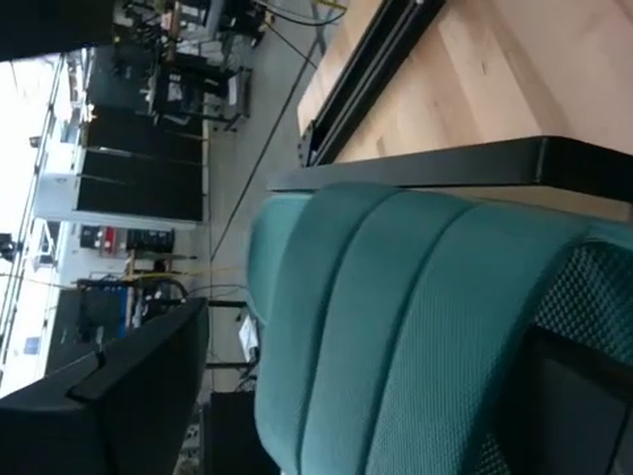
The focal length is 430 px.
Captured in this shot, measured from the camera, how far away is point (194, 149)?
548.3 centimetres

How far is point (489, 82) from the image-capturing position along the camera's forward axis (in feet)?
1.175

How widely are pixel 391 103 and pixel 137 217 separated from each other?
16.677 ft

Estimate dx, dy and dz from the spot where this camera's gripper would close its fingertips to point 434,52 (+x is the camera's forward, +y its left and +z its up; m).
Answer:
(0.318, -0.111, 0.203)

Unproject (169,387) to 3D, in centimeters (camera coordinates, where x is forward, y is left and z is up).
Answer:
(7.9, 2.8, -2.8)

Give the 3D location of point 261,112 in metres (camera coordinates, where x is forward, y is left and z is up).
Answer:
(3.928, 0.509, 1.148)

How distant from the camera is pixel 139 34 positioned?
422.2 centimetres

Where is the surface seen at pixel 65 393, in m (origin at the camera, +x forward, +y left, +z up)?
(0.058, 0.035, -0.022)

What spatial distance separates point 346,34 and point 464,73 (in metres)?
0.271

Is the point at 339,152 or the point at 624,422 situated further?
the point at 339,152

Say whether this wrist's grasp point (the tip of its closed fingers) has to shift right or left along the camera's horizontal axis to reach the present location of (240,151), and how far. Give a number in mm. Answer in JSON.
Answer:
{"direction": "left", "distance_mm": 806}

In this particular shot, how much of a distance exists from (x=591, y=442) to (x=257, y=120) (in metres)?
4.169

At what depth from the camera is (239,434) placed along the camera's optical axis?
2463 mm

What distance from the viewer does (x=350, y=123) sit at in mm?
559

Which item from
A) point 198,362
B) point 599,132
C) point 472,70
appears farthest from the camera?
point 472,70

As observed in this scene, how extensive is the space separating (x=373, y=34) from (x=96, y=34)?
0.454 meters

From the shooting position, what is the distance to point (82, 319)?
288.0 centimetres

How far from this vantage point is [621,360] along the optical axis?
80 millimetres

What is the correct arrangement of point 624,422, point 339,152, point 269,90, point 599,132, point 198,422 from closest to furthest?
point 624,422 → point 599,132 → point 339,152 → point 198,422 → point 269,90

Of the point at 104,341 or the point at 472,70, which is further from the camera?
the point at 104,341

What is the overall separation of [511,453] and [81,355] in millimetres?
3261

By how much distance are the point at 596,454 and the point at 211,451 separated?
2672 mm

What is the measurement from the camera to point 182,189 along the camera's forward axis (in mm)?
5365

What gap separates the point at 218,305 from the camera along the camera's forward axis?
3601 millimetres

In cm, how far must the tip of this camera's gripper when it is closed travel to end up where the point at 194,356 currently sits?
3.7

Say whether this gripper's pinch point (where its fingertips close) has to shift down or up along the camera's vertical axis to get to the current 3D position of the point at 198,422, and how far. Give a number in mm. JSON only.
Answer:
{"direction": "down", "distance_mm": 1155}

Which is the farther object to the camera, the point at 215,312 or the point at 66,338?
the point at 215,312
